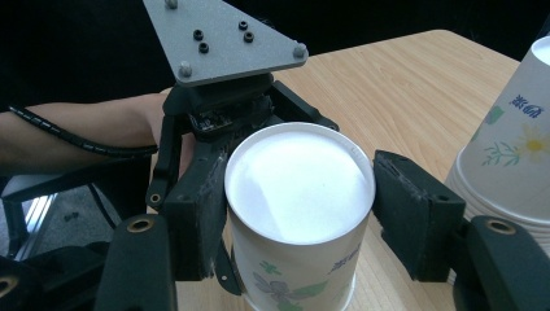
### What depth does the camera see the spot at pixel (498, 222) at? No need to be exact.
6 cm

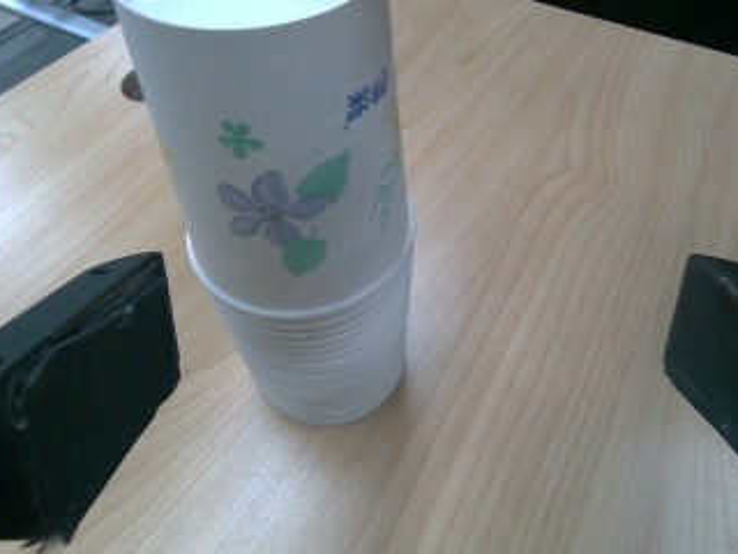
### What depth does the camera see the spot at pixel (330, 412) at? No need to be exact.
21 cm

